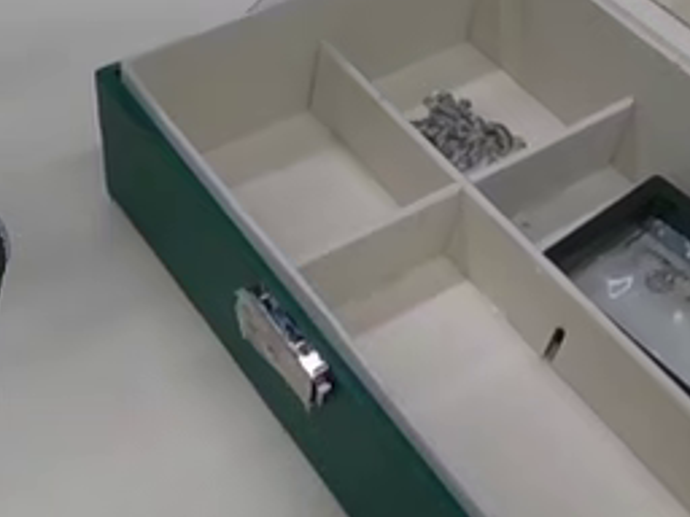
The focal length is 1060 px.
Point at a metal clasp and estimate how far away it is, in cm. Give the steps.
Location: (270, 332)
Endpoints: (238, 295), (327, 396)
Apparent size = sqrt((327 - 238)^2 + (396 - 295)^2) = 135 px
True size: about 3.7 cm
Distance from the camera = focal length * true size / apparent size = 1060 * 3.7 / 135 = 29.1 cm
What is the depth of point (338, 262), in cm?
31.8
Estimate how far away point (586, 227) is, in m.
0.340
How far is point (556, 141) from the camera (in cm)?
34.7
